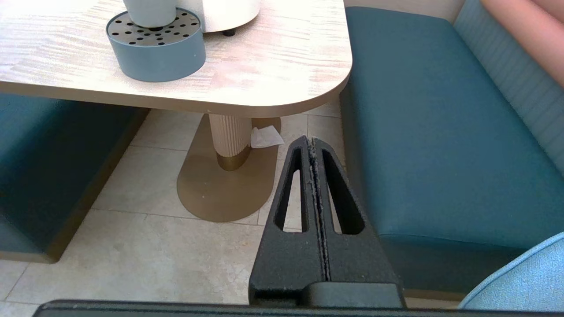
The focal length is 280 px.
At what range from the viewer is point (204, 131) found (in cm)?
130.7

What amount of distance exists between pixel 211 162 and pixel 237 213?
272mm

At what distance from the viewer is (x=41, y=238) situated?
801 millimetres

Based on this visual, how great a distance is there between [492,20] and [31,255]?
169.4 centimetres

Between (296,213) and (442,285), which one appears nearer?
(442,285)

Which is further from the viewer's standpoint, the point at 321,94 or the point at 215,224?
the point at 215,224

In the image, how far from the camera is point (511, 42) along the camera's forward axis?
895mm

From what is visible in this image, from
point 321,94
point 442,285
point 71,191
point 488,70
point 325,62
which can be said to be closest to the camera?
point 321,94

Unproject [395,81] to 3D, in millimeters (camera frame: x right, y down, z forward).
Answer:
(364, -247, 921)

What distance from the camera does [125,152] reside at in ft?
3.919

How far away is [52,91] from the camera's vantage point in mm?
365

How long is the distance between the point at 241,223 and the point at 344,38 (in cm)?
73.7

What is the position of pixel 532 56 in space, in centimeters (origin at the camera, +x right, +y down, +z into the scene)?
(71.5, -28.9, 80.9)

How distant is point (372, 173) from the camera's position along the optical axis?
2.300ft

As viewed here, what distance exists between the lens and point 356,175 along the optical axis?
2.669 ft

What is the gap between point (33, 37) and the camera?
1.415 feet

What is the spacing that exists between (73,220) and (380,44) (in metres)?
1.245

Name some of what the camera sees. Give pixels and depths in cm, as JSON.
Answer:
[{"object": "tray", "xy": [156, 57], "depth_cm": 35.2}]
